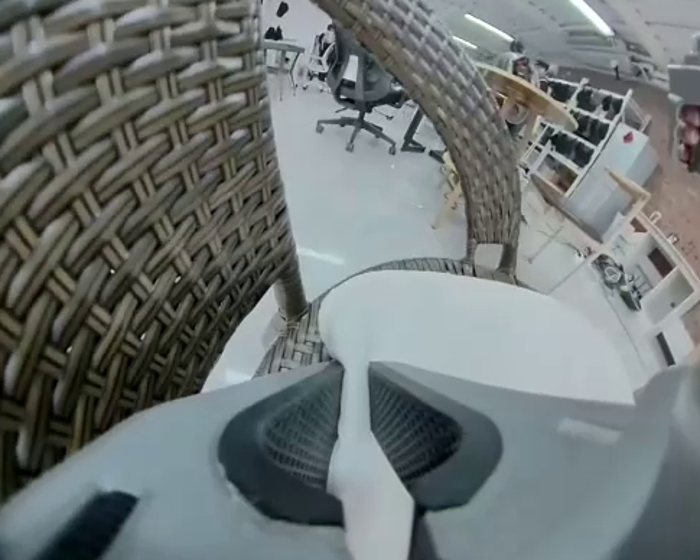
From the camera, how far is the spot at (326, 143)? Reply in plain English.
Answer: Measured from the camera, the spot at (326, 143) is 139.0 centimetres away.
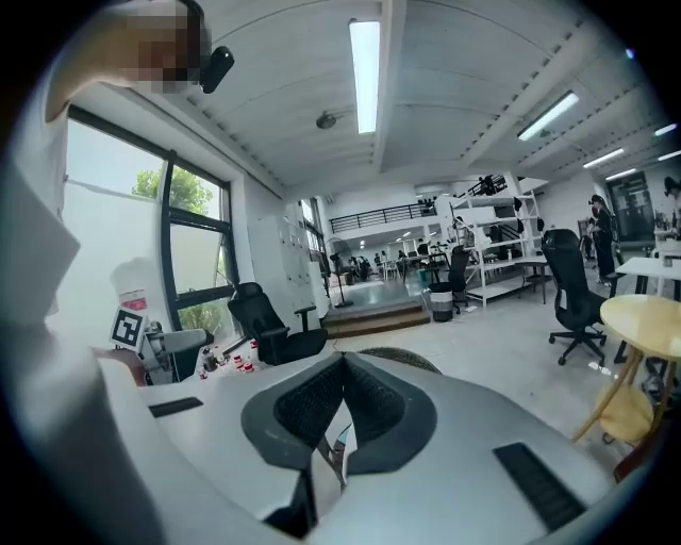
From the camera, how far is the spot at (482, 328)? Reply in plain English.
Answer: Measured from the camera, the spot at (482, 328) is 160.2 centimetres away.
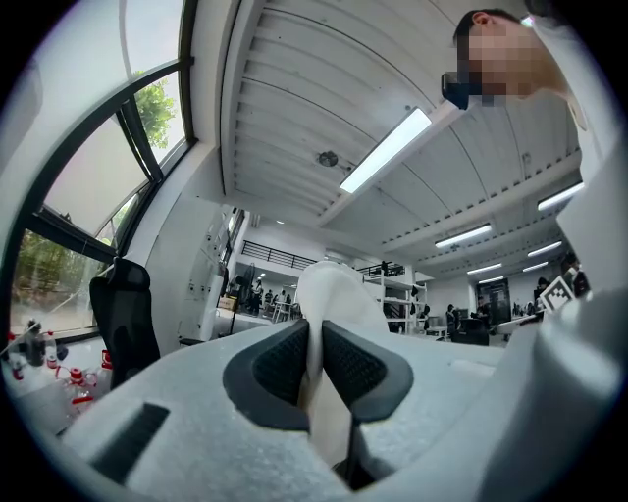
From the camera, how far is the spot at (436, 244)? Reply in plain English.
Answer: Measured from the camera, the spot at (436, 244) is 261.2 centimetres away.
